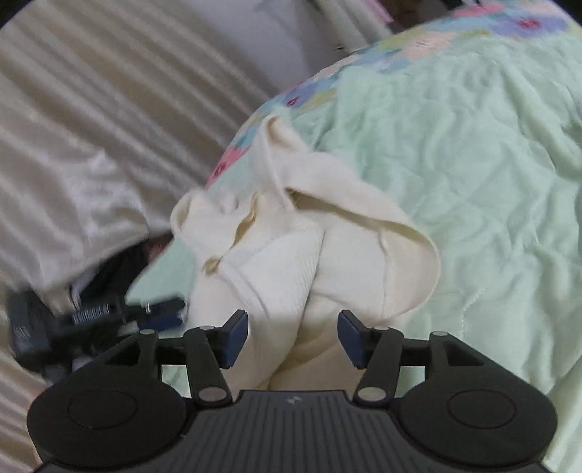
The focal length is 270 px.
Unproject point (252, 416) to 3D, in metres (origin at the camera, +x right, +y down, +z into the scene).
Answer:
(-0.008, 0.034, 0.049)

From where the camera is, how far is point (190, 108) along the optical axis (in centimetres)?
104.2

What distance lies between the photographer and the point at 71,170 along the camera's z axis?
0.63 m

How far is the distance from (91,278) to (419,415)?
872 mm

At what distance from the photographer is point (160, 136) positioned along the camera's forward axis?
0.95m

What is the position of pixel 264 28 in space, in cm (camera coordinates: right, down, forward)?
(-13.9, -114.4, 105.1)

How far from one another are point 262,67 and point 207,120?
51.6cm

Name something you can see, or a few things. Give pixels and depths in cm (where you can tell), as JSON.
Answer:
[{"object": "cream curtain", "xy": [91, 127], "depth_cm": 72.2}, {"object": "pale green quilt", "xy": [491, 164]}, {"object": "cream hooded sweatshirt", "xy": [327, 233]}]

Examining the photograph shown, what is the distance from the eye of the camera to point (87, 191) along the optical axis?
662 millimetres

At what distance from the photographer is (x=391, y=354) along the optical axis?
7.5cm

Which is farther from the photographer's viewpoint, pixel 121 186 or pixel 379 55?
pixel 121 186

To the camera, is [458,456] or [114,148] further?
[114,148]

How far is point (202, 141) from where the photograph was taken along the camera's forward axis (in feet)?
3.55

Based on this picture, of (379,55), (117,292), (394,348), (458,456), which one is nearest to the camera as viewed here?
(458,456)

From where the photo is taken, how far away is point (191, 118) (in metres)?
1.04

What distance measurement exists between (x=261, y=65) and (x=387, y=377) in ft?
5.30

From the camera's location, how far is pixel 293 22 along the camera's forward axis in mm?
975

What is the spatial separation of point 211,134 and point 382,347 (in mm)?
1233
